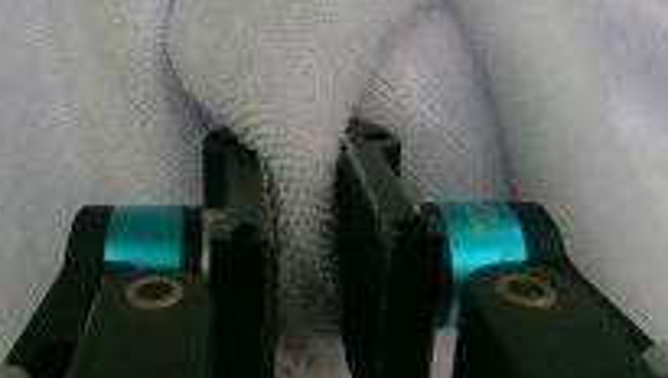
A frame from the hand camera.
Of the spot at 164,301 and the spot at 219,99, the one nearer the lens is the spot at 164,301.
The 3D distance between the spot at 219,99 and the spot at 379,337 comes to 2 inches.
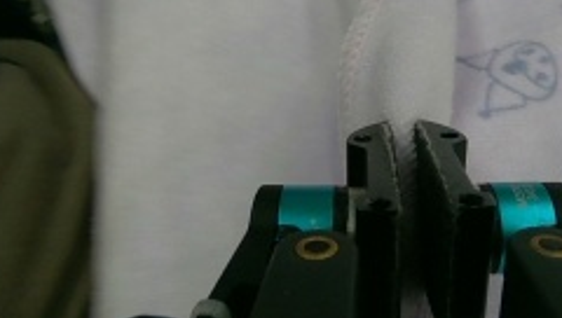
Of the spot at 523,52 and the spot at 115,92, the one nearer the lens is the spot at 523,52.
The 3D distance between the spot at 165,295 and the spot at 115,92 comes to 4 inches.
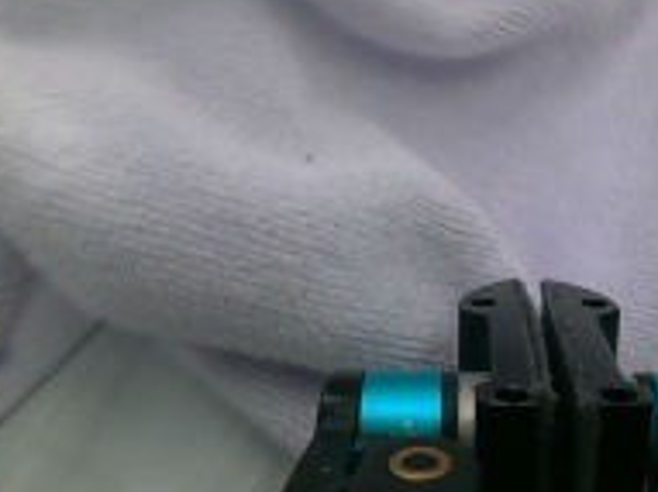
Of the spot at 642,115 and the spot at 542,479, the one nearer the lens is the spot at 542,479.
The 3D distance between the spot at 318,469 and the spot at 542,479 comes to 1 inch.
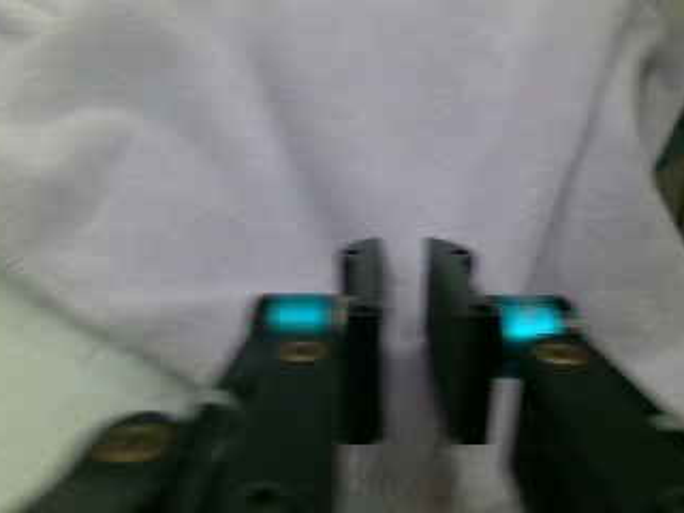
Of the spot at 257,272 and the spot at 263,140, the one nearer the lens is the spot at 257,272.
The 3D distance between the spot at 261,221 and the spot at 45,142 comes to 3 inches.
